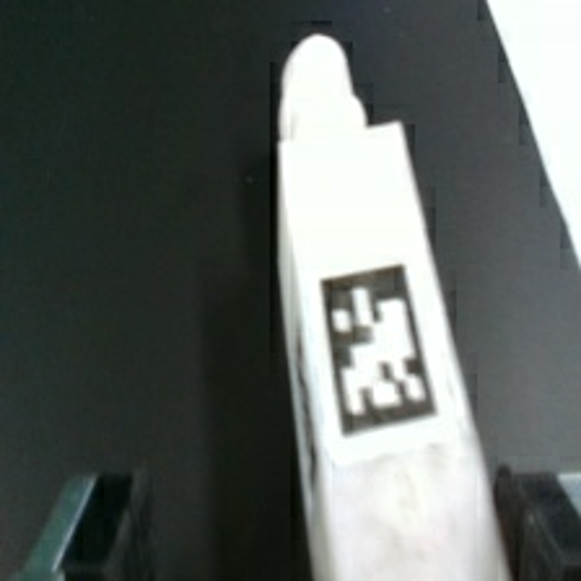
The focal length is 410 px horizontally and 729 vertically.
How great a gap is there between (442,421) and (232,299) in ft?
0.205

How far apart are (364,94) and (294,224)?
0.215 ft

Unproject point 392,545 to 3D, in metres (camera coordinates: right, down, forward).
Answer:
(0.017, 0.026, 0.072)

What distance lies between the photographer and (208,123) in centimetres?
13.8

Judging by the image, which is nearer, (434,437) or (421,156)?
(434,437)

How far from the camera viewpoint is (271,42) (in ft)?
0.494

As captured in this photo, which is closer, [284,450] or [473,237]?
[284,450]

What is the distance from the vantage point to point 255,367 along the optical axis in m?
0.113

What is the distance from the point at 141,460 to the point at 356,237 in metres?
0.062

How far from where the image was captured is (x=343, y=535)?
0.238ft

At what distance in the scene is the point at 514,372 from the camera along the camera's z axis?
118 mm

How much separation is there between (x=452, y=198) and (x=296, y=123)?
5.6cm

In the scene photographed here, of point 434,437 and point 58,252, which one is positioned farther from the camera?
point 58,252

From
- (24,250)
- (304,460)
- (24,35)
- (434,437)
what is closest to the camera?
(434,437)

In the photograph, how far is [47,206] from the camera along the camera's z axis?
4.93 inches

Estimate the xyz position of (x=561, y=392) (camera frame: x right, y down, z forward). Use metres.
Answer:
(0.076, 0.017, 0.117)

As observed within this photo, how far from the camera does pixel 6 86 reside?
0.138 metres

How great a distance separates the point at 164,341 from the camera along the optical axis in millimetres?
114

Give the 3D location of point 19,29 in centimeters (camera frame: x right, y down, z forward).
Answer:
(-9.8, -5.2, 14.6)

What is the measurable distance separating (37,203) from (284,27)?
0.089 metres

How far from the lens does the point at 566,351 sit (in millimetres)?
120

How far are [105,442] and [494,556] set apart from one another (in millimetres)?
90

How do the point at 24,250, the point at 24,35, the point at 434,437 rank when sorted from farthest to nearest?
the point at 24,35, the point at 24,250, the point at 434,437
